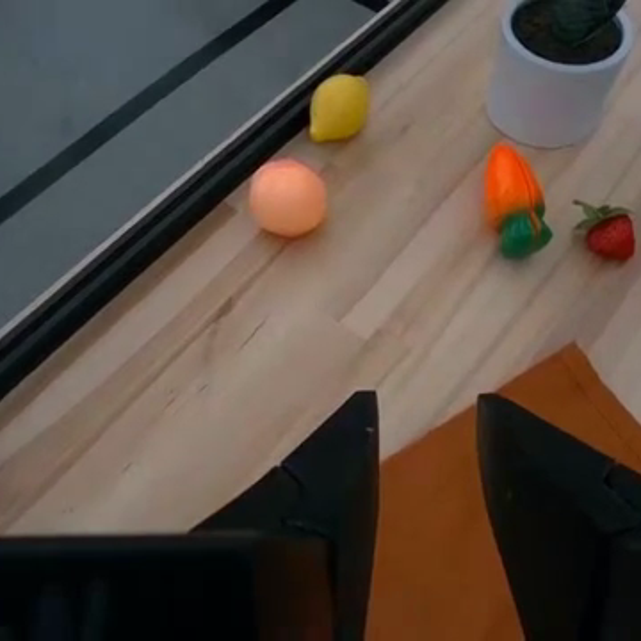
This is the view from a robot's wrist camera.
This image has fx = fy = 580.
In pixel coordinates, is x of the strawberry at (606, 223) minus x of the lemon positive or negative? Answer: Positive
Seen from the camera, is the motion right or left when the hand shifts sideways from where the strawberry at (606, 223) is to where the lemon is? Answer: Left
A scan reads the image's pixels row by row starting from the bottom. Which does it reach first, the strawberry at (606, 223) or the lemon? Answer: The strawberry
